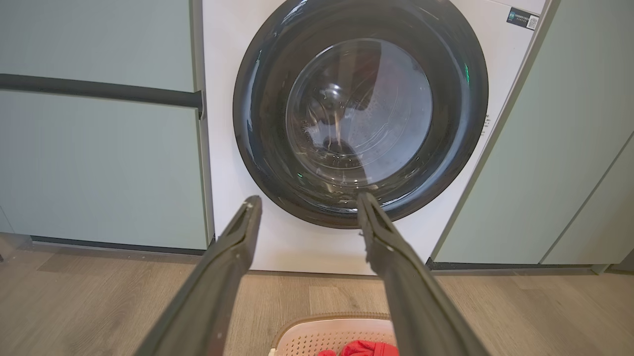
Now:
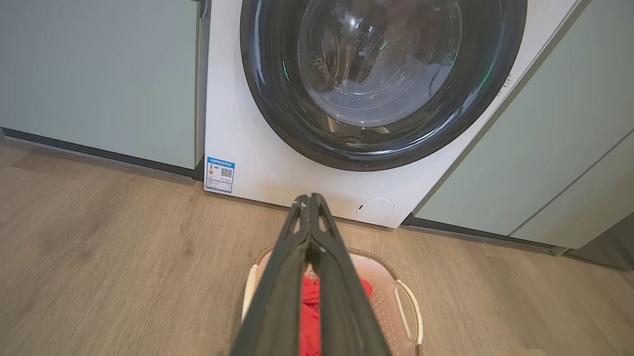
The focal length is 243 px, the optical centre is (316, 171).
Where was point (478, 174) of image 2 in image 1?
[487, 208]
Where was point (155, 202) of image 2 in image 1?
[172, 288]
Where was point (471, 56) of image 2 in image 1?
[443, 107]
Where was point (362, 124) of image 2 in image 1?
[356, 184]
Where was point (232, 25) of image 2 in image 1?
[226, 121]
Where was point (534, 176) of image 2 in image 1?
[545, 199]
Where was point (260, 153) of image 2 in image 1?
[267, 225]
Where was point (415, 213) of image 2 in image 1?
[434, 258]
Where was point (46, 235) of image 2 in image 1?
[70, 337]
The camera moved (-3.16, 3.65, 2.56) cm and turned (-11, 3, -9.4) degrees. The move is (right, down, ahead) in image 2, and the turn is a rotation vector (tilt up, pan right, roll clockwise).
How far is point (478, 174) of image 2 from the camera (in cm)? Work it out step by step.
Same point in image 1: (487, 208)
Lens distortion: small
Without the rotation = (487, 208) rotated by (11, -3, 9.4) degrees = (461, 186)
Disparity in x = 461 − 478 = -17 px
Pixels from centre = 461 − 316 = 145 px
Depth = (focal length × move right − pixels from centre × move ahead) ÷ disparity = (243 × (-3.16) − 145 × 2.56) ÷ (-17) = (-767.88 − 371.2) ÷ (-17) = -1139.08 ÷ (-17) = 67.0 cm
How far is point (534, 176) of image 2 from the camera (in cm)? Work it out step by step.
Same point in image 1: (545, 199)
Lens distortion: too large to triangulate
Depth by eye ≈ 68.4 cm
